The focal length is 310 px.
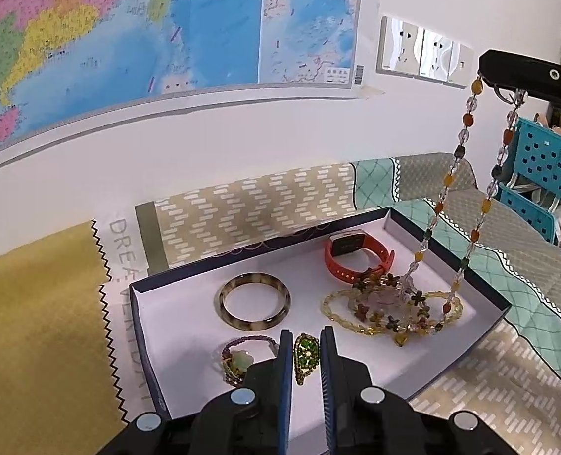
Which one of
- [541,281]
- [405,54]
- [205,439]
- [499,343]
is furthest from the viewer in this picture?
[405,54]

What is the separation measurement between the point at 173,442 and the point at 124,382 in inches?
6.61

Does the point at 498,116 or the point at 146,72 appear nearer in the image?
the point at 146,72

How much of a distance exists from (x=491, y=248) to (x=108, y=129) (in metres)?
0.478

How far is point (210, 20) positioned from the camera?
0.827ft

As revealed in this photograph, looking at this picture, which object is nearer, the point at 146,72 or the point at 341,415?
the point at 341,415

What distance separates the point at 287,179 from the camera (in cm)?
38.0

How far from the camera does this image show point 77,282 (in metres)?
0.277

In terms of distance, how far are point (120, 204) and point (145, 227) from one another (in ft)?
0.133

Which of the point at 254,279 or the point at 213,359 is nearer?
the point at 213,359

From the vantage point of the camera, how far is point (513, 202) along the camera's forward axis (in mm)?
706

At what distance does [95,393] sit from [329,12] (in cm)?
45.4

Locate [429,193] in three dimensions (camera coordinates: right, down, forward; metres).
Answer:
(0.273, -0.068, 0.513)

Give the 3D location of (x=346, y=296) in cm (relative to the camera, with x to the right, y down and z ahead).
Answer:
(6.0, 6.2, 26.7)

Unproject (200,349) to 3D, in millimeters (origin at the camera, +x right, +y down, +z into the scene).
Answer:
(-64, 93, 217)

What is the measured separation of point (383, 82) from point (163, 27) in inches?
12.11

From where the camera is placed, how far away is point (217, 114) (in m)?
0.315

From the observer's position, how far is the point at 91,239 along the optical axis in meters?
0.282

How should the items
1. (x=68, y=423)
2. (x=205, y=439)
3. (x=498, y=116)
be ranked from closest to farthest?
(x=205, y=439) < (x=68, y=423) < (x=498, y=116)

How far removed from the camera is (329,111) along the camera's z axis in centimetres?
38.1

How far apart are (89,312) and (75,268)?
0.070m

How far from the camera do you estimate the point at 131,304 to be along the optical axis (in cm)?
21.7

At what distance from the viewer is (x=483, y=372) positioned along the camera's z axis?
0.195 meters
